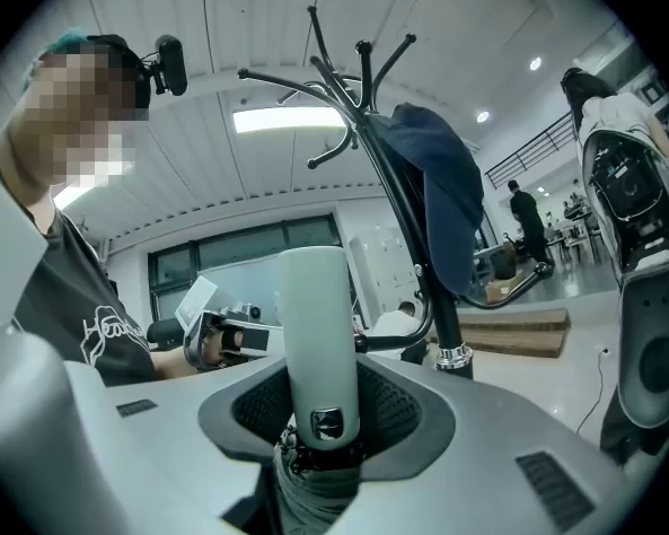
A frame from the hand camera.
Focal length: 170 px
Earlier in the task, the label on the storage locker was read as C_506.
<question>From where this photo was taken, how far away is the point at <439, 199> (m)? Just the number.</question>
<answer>0.14</answer>
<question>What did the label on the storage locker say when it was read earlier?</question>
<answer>C_506</answer>
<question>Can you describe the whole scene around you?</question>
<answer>You are in a white room with a ribbed ceiling, bright lights and a dark-framed window. A black stand with curved hooks rises in the middle with dark blue headwear hanging on it, and a person in a dark top with a blurred face is at the left. More people are in the background, and a robot-like machine stands at the right.</answer>
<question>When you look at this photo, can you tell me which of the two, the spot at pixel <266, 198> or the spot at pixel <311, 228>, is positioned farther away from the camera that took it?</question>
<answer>spot at pixel <311, 228></answer>
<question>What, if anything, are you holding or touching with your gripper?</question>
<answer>Nothing that can be clearly seen.</answer>
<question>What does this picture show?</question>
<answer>A fisheye view of a bright indoor workspace, with a black coat rack holding a dark blue cap, a person on the left, and pale robot-like parts in front.</answer>
